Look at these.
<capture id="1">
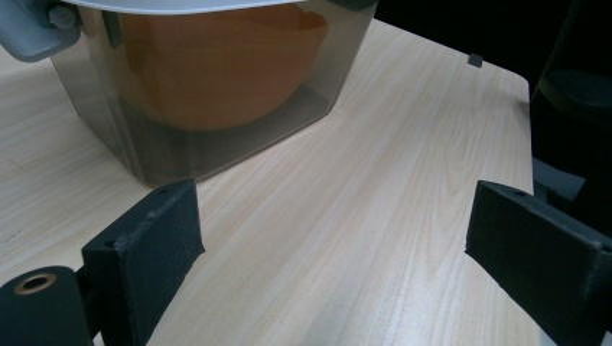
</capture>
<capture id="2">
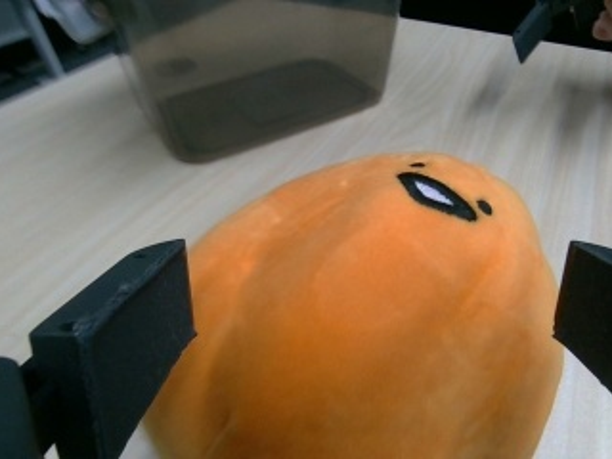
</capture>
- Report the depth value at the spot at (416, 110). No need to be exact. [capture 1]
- Around 34 centimetres.
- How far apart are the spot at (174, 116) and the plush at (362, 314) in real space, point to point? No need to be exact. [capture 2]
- It's about 24 centimetres.
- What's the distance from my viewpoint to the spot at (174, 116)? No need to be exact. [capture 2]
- Somewhere near 29 centimetres.
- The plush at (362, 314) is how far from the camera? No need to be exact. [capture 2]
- Estimated at 10 centimetres.
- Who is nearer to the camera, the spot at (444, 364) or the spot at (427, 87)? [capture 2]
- It's the spot at (444, 364).
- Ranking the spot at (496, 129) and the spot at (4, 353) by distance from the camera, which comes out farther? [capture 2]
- It would be the spot at (496, 129).
